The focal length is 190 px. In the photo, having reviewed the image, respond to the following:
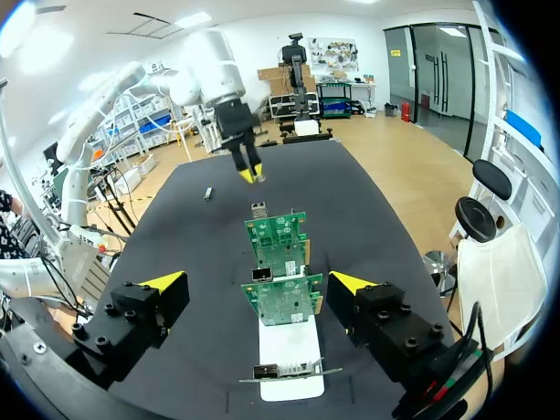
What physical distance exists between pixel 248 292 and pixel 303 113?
7.902 ft

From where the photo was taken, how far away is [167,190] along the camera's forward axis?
22.97 inches

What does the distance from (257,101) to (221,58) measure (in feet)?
11.41

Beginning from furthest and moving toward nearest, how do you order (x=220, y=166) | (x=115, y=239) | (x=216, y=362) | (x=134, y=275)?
(x=115, y=239), (x=220, y=166), (x=134, y=275), (x=216, y=362)

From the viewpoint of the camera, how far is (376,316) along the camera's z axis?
0.199 ft

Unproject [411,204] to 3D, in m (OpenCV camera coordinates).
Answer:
(1.163, -0.048, 1.413)

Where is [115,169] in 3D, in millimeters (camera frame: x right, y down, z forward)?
(-1243, -311, 1048)

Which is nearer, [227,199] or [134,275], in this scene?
[134,275]

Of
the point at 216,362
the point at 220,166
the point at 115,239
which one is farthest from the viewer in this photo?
the point at 115,239

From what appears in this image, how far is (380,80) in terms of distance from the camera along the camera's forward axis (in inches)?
125.42

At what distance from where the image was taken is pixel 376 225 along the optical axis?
357 mm

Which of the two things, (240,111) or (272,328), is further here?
(240,111)

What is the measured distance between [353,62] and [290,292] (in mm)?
4484

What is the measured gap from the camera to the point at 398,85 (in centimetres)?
301.1

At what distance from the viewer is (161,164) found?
2.90 metres

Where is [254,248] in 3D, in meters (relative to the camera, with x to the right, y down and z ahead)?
(-0.030, 0.046, 0.224)

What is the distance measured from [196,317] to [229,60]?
486mm

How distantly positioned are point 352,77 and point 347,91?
15.25 inches

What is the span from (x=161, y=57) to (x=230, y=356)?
4654 millimetres

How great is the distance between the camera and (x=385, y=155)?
2.08m

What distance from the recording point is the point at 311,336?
0.21 meters

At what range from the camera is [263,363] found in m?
0.19
